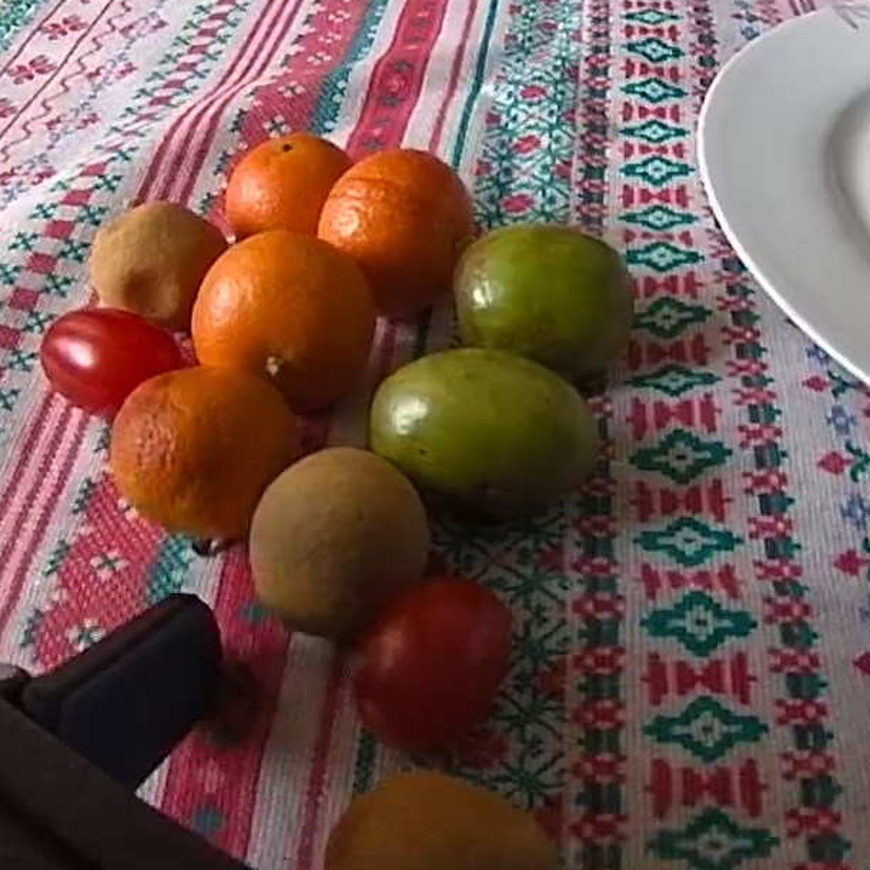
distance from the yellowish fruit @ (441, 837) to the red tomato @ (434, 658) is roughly 0.028 m
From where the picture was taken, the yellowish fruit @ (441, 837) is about 0.113 m away.
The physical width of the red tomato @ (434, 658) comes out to 0.019 m.
